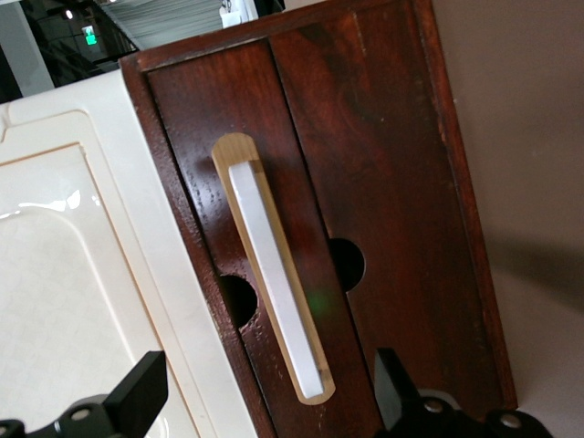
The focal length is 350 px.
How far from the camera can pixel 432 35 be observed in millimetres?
235

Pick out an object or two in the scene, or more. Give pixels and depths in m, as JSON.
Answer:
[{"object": "white handle", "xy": [274, 277], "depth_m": 0.218}]

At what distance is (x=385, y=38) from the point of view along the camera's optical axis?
23.3cm

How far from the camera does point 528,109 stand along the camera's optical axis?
0.602 ft

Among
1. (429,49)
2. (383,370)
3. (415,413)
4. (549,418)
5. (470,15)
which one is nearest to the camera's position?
(415,413)

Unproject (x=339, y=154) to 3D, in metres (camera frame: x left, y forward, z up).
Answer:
(-0.031, 0.243, 0.048)

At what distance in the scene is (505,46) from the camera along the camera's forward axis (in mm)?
186

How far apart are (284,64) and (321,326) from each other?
0.184m

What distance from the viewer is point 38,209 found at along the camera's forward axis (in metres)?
0.229

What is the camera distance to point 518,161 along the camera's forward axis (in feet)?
0.667

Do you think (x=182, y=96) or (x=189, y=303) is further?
(x=189, y=303)

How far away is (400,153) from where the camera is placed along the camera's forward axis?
0.247 meters

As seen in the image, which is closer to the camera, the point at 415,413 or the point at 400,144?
the point at 415,413

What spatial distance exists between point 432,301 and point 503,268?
5.5cm

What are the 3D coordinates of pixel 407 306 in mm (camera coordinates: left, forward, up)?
(-85, 265, -61)

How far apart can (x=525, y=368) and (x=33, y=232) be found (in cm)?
36.4

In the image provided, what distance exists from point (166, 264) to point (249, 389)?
112 millimetres

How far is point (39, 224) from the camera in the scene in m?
0.231
